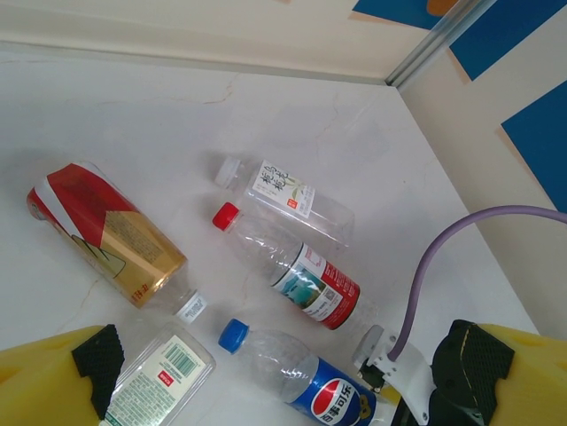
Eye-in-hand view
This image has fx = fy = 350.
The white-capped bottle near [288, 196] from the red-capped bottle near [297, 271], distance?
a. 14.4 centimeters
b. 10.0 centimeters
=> b. 10.0 centimeters
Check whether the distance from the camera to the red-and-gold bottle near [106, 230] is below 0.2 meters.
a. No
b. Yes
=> a. No
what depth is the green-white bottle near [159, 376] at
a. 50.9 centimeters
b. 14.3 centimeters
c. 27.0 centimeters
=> c. 27.0 centimeters
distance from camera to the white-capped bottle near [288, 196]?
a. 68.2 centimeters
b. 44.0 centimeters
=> b. 44.0 centimeters
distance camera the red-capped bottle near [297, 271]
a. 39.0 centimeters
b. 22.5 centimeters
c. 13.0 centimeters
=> a. 39.0 centimeters
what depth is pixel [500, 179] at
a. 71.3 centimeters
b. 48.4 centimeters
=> a. 71.3 centimeters
